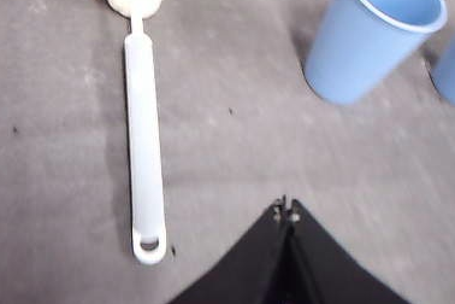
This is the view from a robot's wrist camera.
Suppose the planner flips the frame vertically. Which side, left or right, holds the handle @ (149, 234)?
left
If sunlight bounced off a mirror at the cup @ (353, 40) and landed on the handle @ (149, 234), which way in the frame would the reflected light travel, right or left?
left
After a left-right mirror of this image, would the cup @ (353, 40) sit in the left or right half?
left
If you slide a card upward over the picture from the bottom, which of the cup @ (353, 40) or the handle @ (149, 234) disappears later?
the cup
